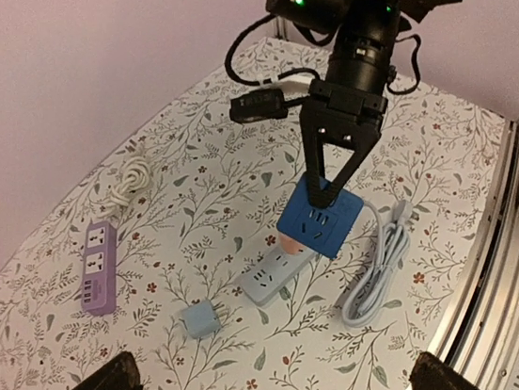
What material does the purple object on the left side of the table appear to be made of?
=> The purple object appears to be made of plastic.
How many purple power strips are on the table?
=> There is one purple power strip on the table.
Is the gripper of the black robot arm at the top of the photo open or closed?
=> The gripper appears to be partly open, with a gap visible between its fingers.
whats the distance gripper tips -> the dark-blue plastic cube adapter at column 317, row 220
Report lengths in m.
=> 0.185 m.
